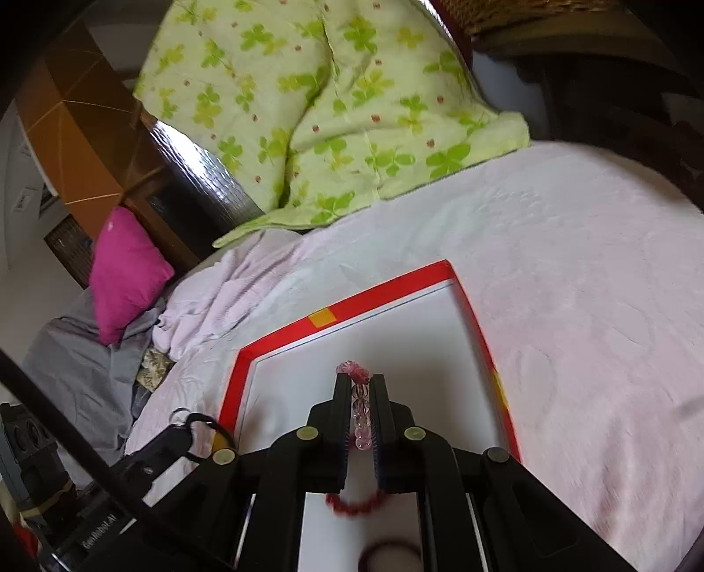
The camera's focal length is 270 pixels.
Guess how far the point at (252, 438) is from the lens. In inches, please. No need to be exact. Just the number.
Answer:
10
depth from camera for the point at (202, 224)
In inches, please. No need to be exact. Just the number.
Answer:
34
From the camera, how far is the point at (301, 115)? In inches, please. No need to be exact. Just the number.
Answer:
23
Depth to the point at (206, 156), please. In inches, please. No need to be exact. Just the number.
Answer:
29
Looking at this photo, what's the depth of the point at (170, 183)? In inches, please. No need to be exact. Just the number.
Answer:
30
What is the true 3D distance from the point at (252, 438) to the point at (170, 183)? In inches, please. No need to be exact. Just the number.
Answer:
39
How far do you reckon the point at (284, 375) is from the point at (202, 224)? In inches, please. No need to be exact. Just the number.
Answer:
35
